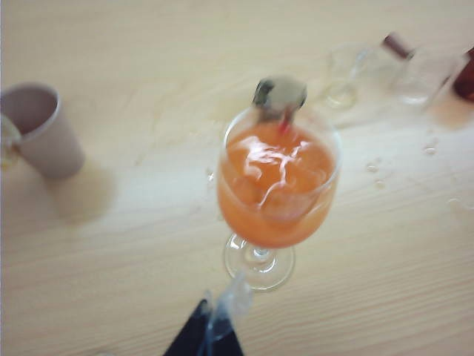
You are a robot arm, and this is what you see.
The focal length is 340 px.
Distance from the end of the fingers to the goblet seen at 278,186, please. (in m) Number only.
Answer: 0.107
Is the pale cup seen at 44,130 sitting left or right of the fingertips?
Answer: left
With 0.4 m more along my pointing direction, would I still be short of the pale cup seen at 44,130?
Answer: nope
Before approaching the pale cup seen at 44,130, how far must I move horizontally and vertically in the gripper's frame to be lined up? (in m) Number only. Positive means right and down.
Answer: -0.183, 0.037
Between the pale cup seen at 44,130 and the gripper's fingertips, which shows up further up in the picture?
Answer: the pale cup seen at 44,130
